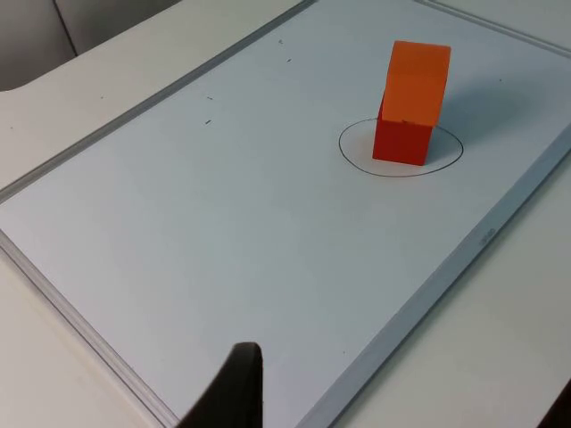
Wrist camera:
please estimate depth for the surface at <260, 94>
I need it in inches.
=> Somewhere near 24.5 inches.
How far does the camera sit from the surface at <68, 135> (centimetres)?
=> The depth is 61.3 centimetres.
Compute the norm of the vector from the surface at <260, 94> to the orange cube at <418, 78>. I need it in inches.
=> About 8.6 inches.
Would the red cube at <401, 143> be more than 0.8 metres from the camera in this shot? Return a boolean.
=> False
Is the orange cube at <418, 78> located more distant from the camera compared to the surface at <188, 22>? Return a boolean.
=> False
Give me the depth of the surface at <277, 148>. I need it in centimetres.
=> Close to 56.3 centimetres.
